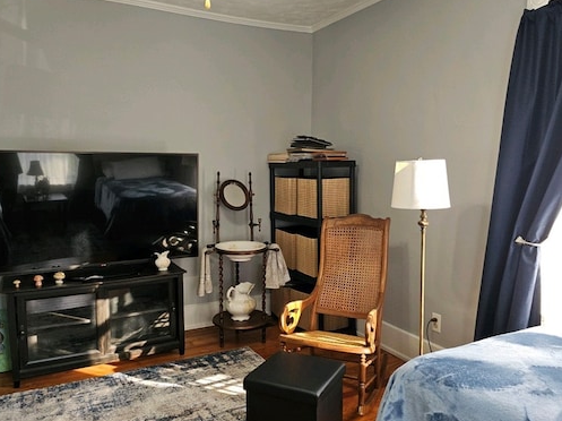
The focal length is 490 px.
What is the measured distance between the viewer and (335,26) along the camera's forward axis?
13.6 ft

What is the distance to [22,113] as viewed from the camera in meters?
3.50

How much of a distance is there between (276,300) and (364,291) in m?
1.28

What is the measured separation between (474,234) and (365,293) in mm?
791

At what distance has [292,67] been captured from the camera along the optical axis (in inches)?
175

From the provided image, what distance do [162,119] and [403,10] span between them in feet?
6.48

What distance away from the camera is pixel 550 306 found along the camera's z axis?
2.43 metres

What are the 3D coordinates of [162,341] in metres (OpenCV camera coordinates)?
(-0.85, 0.94, 3.58)

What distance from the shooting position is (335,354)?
11.1ft

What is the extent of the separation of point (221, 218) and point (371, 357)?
6.19ft

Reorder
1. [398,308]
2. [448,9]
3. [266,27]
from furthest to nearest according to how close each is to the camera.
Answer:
1. [266,27]
2. [398,308]
3. [448,9]

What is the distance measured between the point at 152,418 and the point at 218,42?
2894 millimetres

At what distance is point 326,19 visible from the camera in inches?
165

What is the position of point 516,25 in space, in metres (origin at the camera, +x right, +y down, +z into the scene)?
(1.25, -0.98, 2.59)

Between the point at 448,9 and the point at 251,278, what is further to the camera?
the point at 251,278

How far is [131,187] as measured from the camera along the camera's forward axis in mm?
3578

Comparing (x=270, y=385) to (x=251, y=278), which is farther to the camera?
(x=251, y=278)

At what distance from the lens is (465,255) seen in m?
2.94

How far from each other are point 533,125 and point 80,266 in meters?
2.94

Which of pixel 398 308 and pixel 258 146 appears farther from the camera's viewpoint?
pixel 258 146

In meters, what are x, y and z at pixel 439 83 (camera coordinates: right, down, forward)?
(1.00, -0.80, 3.10)

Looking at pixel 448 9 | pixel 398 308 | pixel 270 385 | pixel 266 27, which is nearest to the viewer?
pixel 270 385

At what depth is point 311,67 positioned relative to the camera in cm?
452
